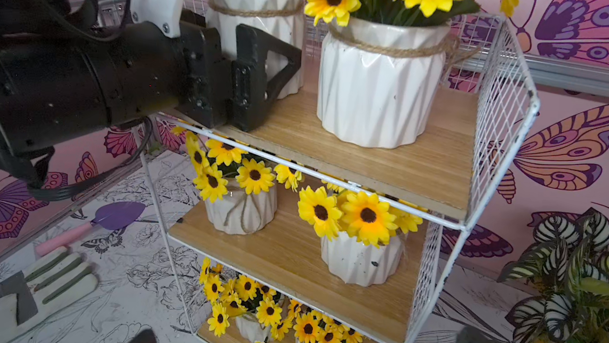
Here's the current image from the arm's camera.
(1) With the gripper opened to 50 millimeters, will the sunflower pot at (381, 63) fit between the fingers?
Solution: No.
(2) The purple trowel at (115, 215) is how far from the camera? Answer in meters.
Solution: Around 0.696 meters.
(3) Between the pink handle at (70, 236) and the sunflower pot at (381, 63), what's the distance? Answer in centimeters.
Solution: Around 74.5 centimeters.
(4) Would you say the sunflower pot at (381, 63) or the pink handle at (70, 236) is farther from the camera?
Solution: The pink handle.
